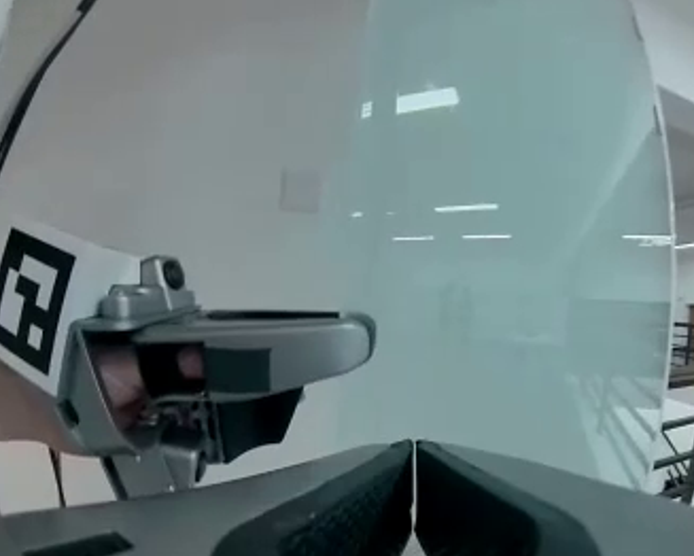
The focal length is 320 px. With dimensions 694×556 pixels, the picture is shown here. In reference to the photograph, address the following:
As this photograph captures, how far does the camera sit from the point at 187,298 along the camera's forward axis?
192 mm

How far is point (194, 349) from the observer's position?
0.129 m

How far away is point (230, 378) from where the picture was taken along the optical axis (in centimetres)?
12.7

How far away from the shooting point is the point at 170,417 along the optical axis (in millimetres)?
166

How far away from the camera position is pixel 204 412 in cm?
17.6

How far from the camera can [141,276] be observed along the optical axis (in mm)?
172

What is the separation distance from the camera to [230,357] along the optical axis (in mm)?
127

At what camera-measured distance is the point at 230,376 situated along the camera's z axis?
127 millimetres

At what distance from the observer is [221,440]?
18.2 centimetres
